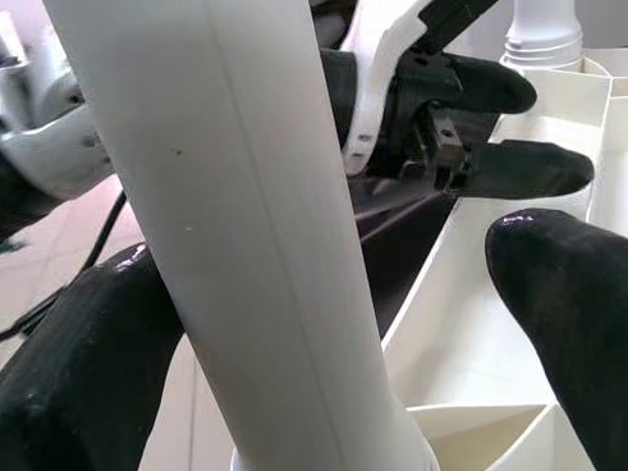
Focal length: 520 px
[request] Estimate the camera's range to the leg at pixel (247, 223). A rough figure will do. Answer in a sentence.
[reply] The picture puts the leg at pixel (247, 223) at a depth of 7 centimetres.
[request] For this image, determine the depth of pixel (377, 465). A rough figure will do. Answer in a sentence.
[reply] As far as I can tell, pixel (377, 465) is 10 centimetres from the camera.
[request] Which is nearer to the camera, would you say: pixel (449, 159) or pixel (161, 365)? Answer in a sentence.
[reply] Comparing pixel (449, 159) with pixel (161, 365), the nearer to the camera is pixel (161, 365).
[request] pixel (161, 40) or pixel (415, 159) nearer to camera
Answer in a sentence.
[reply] Weighing pixel (161, 40) against pixel (415, 159) for camera distance, the nearer is pixel (161, 40).
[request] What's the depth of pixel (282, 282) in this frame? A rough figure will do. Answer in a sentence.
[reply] The depth at pixel (282, 282) is 7 centimetres.
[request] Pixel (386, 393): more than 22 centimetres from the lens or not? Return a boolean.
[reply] false
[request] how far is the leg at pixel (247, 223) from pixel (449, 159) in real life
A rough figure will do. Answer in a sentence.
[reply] The segment joining pixel (449, 159) and the leg at pixel (247, 223) has a length of 14 centimetres.
